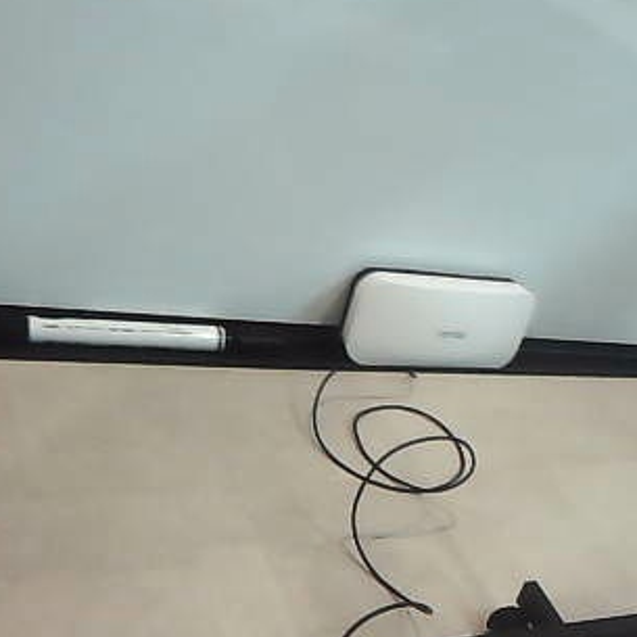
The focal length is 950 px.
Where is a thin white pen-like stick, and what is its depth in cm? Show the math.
Location: (128, 331)
Endpoints: (27, 329), (225, 339)
Size in pixels = sqrt((225 - 27)**2 + (339 - 329)**2) = 198 px
True size ~ 10.8 cm
Distance from the camera = focal length * true size / size in pixels = 950 * 10.8 / 198 = 51.8 cm
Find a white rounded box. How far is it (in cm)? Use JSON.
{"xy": [437, 320], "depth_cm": 59.5}
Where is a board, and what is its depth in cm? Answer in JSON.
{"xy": [232, 78], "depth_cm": 48.3}
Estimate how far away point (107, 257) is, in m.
0.514
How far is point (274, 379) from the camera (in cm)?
178.7
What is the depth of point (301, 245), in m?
0.557
